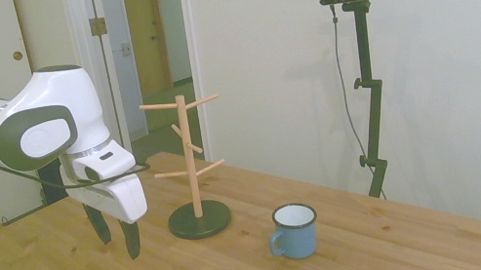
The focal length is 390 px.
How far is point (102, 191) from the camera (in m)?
0.634
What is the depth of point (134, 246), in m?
0.671
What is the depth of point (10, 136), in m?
0.507
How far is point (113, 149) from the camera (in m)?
0.628
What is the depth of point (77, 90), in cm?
58.3
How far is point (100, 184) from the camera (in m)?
0.602
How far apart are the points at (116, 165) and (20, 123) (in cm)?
15.0
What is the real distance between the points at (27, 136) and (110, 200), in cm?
17.3
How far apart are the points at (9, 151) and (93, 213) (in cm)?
24.6
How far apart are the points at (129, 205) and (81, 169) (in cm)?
9.4
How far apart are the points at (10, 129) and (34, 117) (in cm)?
3.3
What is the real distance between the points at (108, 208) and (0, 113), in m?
0.223
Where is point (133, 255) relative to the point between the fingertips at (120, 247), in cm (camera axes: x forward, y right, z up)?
-3.7, 3.2, -0.2
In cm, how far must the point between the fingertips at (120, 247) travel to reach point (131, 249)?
5.6
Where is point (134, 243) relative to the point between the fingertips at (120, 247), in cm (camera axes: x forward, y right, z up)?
-4.3, 3.5, 2.2
